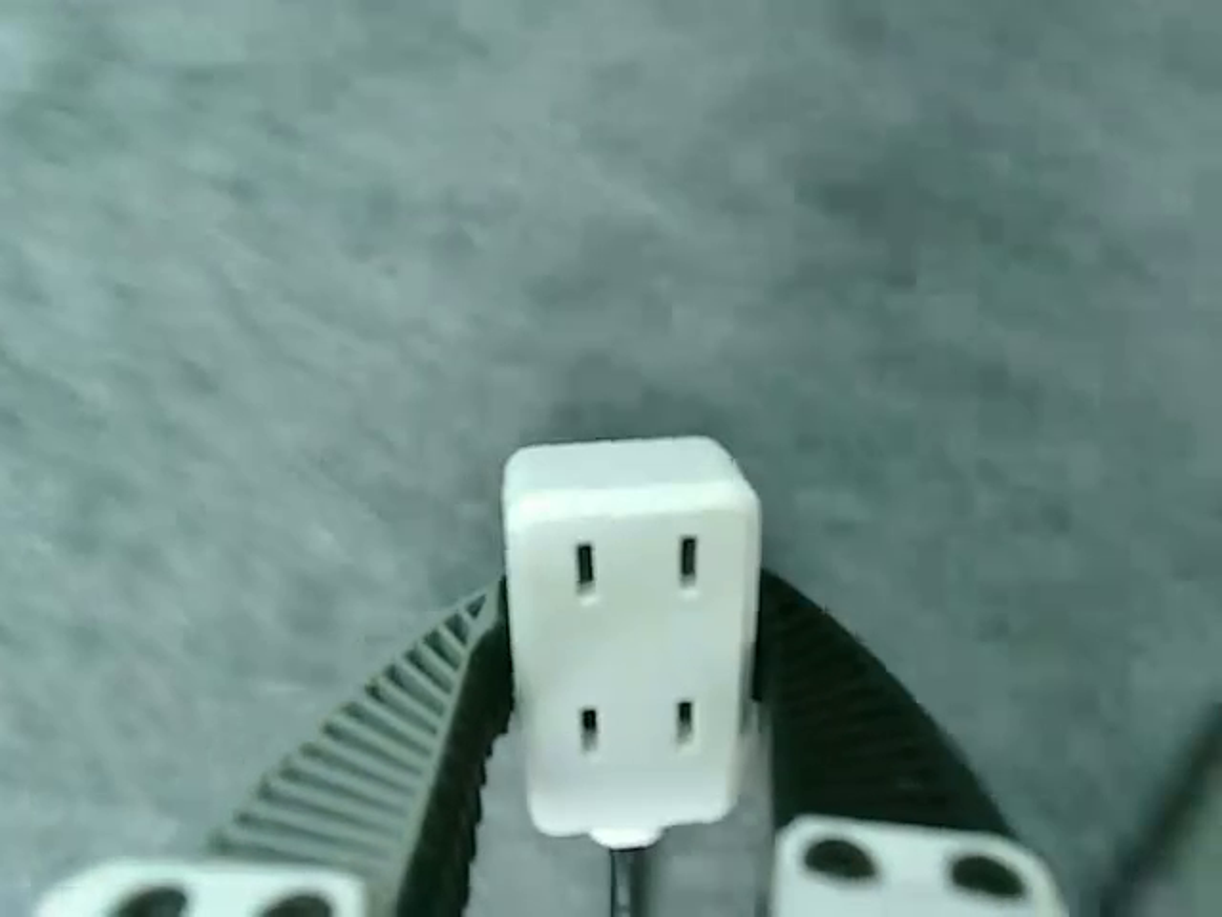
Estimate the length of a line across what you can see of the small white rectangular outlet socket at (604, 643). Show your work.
Actual size ≈ 3.1 cm
Edges: (512, 648), (754, 637)
Size in the image = sqrt((754 - 512)^2 + (648 - 637)^2) = 242 px
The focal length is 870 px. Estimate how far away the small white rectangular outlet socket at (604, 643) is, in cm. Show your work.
Distance from the camera = focal length * actual size / size in the image = 870 * 3.1 / 242 = 11.1 cm
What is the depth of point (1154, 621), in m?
0.15
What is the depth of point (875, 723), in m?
0.09
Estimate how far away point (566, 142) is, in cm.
13.1
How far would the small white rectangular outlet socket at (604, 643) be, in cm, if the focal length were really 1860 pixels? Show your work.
Distance from the camera = focal length * actual size / size in the image = 1860 * 3.1 / 242 = 23.8 cm
